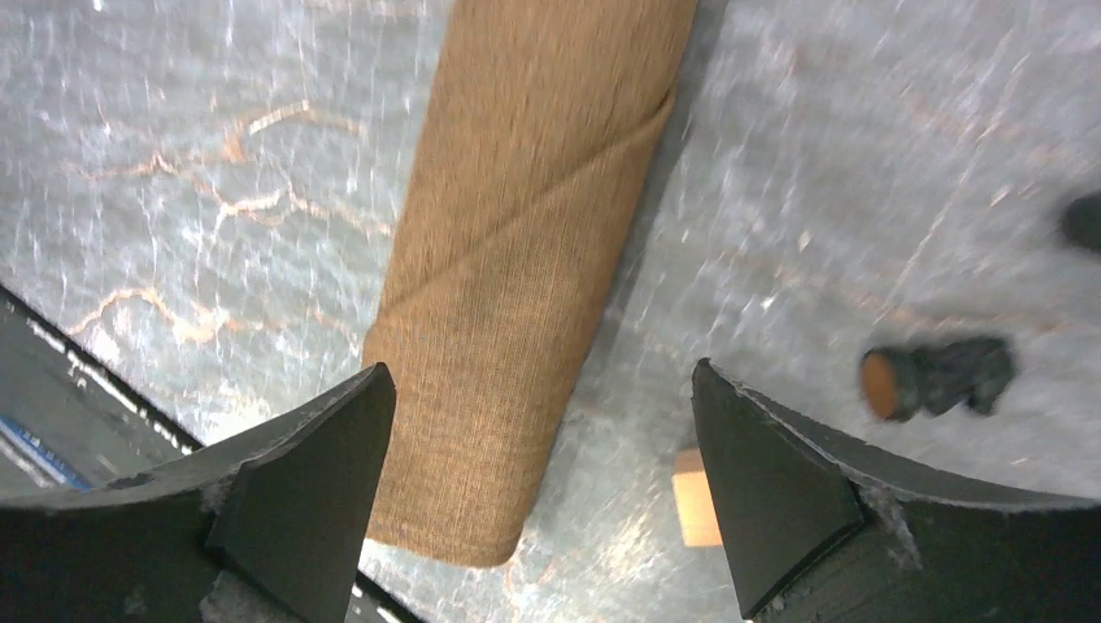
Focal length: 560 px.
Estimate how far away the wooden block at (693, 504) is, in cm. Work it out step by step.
Real size ≈ 3.1 cm
Endpoints: (681, 453), (703, 545)
Size in the image = sqrt((703 - 681)^2 + (545 - 453)^2) = 95 px
Depth = focal length * real size / size in the image = 560 * 3.1 / 95 = 18.3 cm
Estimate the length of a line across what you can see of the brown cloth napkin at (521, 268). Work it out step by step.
Real size ≈ 7.7 cm
Endpoints: (396, 236), (606, 291)
Size in the image = sqrt((606 - 396)^2 + (291 - 236)^2) = 217 px
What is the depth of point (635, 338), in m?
0.209
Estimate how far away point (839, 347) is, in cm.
19.0
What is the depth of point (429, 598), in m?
0.245
